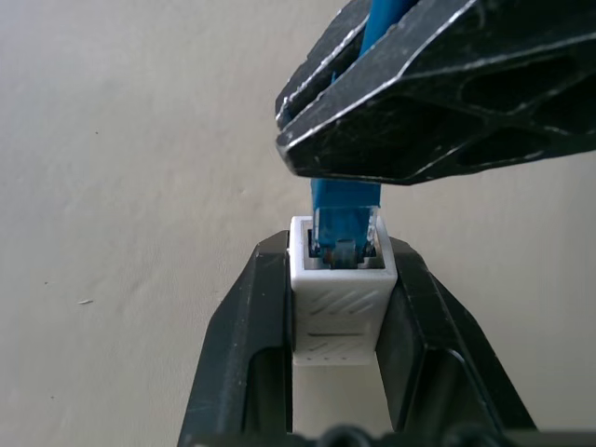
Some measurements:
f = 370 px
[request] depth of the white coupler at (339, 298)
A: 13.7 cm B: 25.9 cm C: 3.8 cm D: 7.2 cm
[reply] D
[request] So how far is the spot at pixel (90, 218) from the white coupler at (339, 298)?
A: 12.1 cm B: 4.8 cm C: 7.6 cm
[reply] C
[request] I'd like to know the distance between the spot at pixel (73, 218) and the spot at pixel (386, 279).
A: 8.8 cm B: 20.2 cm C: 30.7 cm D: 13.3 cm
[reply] A
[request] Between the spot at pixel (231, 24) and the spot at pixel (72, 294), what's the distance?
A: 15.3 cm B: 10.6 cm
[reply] B
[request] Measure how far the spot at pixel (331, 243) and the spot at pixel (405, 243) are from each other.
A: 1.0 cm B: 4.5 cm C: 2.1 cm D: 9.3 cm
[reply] C
